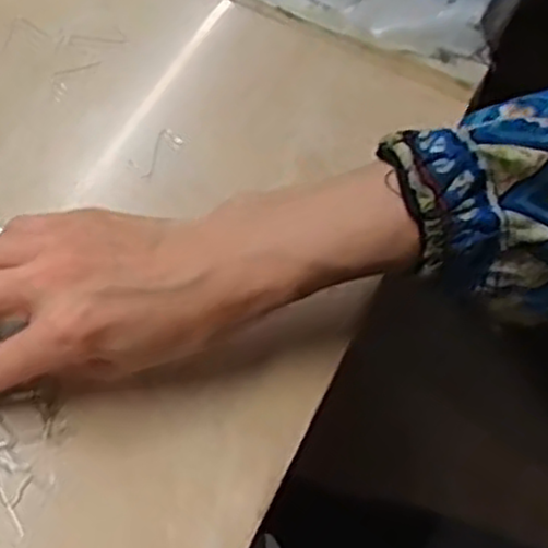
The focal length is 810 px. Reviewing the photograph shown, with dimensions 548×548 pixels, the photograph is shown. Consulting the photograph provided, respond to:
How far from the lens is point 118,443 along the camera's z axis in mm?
363

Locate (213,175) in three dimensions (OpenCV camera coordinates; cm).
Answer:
(-3.4, -5.5, 45.3)

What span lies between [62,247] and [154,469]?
4.20 inches

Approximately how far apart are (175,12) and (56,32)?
7.7 cm

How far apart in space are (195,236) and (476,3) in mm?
274

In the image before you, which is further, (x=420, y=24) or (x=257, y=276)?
(x=420, y=24)

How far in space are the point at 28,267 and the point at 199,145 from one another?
158 mm

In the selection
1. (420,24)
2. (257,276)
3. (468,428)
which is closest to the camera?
(257,276)

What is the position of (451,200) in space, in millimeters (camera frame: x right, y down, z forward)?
(71, -31, 348)

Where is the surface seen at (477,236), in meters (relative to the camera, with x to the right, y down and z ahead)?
(0.082, -0.016, 0.352)

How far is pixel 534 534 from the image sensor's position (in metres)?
1.184

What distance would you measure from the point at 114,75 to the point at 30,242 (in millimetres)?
167

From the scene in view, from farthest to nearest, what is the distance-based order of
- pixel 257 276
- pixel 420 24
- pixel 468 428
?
pixel 468 428, pixel 420 24, pixel 257 276

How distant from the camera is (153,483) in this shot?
14.15 inches

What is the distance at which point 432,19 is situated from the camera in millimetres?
513

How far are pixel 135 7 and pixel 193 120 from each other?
0.094 metres

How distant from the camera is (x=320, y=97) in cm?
49.0

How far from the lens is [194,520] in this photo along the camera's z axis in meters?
0.356

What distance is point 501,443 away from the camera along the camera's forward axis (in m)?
1.212

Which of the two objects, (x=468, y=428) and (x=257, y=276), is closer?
(x=257, y=276)

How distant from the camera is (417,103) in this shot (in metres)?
0.491

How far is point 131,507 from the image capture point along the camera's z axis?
35.3 centimetres
